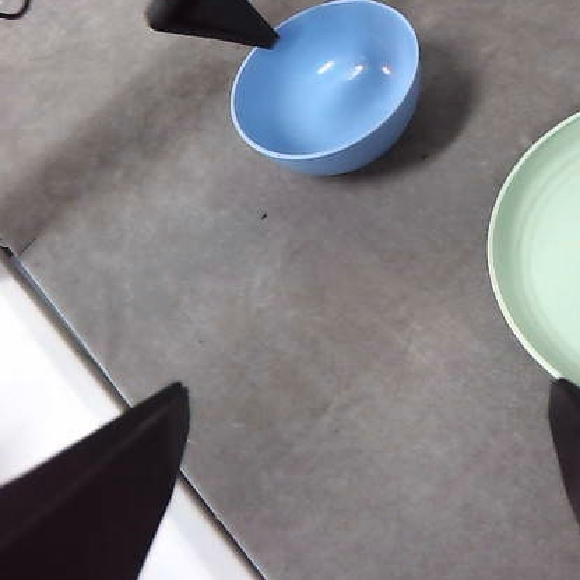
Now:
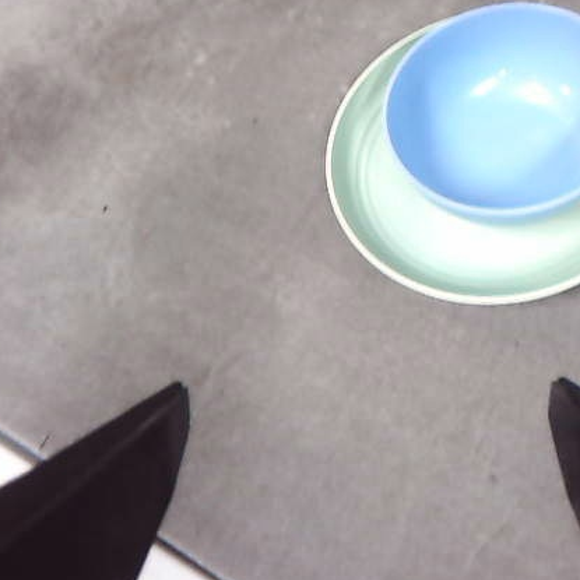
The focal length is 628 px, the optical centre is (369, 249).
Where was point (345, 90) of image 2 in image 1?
[528, 142]
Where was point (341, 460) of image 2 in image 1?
[444, 542]
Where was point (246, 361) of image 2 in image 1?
[367, 406]
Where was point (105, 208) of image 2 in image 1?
[264, 216]
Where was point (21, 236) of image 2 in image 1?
[185, 226]
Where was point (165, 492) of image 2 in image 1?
on the gripper
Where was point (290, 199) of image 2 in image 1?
[443, 246]
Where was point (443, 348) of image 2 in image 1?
hidden
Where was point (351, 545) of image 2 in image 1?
out of view
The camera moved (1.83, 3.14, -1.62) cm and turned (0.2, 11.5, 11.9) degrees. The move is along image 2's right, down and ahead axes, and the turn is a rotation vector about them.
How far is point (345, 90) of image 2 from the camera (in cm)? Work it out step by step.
Same point in image 1: (528, 142)
Lens distortion: small
Corrected for the turn = (528, 142) rotated by (-0.2, -11.5, -11.9) degrees = (375, 130)
Parallax in y = 130 - 90 = 40 px
Pixels from centre = 130 - 249 = -119 px
Depth = (focal length * move down - pixels from centre * move ahead) / parallax = (628 * 3.14 - (-119) * (-1.62)) / 40 = (1971.92 - 192.78) / 40 = 1779.14 / 40 = 44.5 cm
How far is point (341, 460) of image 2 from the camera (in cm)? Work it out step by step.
Same point in image 1: (444, 542)
Lens distortion: small
Corrected for the turn = (444, 542) rotated by (-0.2, -11.5, -11.9) degrees = (377, 532)
Parallax in y = 532 - 460 = 72 px
Pixels from centre = 532 - 249 = 283 px
Depth = (focal length * move down - pixels from centre * move ahead) / parallax = (628 * 3.14 - 283 * (-1.62)) / 72 = (1971.92 - (-458.46)) / 72 = 2430.38 / 72 = 33.8 cm
